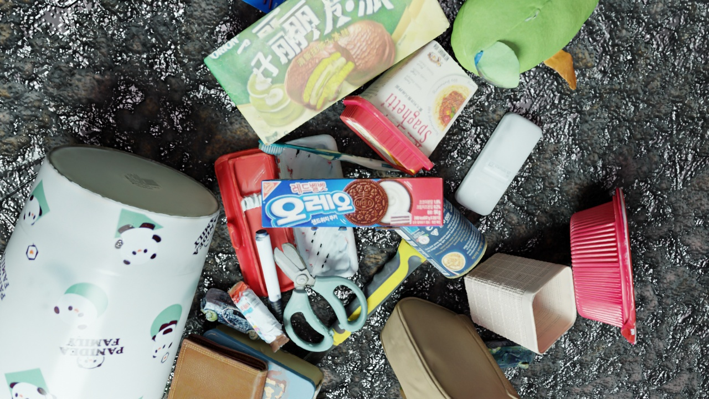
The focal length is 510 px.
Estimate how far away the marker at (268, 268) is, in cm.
65.0
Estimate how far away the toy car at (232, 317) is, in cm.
69.3
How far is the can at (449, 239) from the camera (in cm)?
65.6
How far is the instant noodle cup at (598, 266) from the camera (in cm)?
65.0
